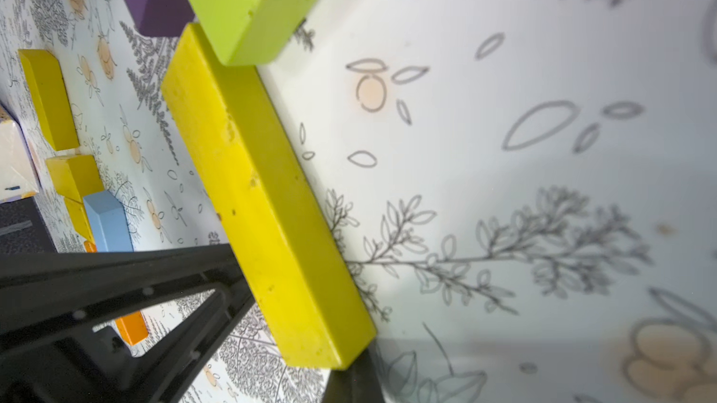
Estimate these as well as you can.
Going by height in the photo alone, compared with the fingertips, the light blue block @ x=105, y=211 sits higher.
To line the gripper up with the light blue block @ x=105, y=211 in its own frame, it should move 15.8 cm to the left and 2.0 cm down.
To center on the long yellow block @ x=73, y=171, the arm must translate left.
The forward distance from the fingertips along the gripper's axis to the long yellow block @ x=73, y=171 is 13.5 cm.
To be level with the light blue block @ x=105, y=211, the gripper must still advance 11.5 cm.
